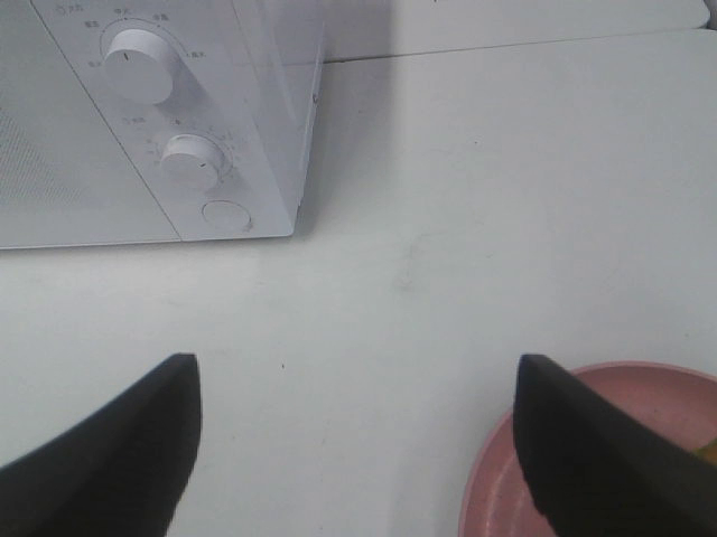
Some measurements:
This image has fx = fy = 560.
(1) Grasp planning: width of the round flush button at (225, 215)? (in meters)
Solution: ~0.035 m
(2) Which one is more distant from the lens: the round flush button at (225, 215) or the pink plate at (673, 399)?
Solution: the round flush button
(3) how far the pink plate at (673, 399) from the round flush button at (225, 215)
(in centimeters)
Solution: ~31.4 cm
